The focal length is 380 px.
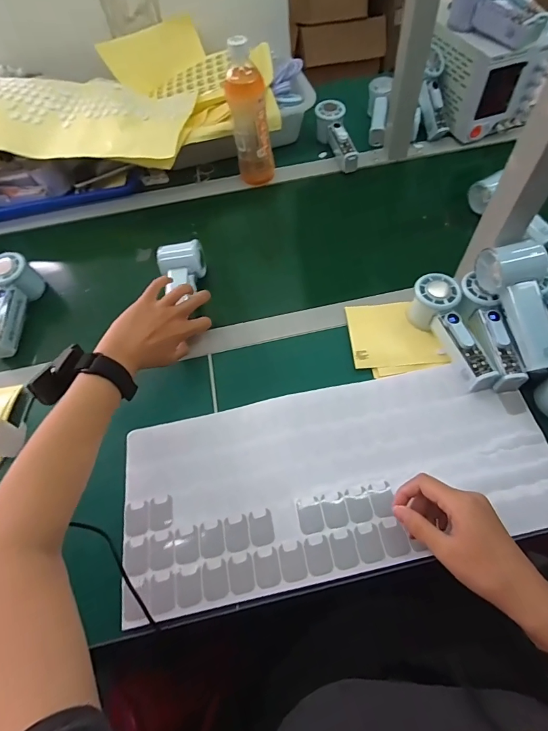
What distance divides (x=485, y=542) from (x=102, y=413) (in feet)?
1.220

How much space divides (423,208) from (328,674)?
0.864 metres

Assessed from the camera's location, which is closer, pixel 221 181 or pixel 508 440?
pixel 508 440

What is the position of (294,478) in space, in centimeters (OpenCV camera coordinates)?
(2.3, 12.5, 42.8)

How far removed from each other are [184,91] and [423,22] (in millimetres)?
442

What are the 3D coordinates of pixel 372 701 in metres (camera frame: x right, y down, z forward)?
(0.074, 0.246, 0.292)

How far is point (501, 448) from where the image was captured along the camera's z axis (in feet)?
1.373

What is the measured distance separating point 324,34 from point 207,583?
93.21 inches

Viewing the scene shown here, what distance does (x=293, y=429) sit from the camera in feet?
1.476

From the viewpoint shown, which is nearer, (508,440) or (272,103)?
(508,440)

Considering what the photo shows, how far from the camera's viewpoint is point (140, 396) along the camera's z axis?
21.52 inches

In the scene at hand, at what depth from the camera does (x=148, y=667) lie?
623 mm

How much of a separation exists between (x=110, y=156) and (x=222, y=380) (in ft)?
1.383

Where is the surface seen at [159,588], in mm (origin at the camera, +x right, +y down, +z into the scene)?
(-113, 221, 398)

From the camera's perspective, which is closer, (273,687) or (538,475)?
(538,475)

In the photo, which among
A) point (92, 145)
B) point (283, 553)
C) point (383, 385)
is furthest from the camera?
point (92, 145)

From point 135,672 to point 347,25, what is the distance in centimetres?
249.9

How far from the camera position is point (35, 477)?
1.076 feet

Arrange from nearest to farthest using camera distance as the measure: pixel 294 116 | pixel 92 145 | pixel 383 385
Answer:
pixel 383 385, pixel 92 145, pixel 294 116

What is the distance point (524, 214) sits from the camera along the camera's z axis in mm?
398

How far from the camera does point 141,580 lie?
40.2 cm

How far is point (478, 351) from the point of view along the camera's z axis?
440 millimetres

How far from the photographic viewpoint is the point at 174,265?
0.554 m
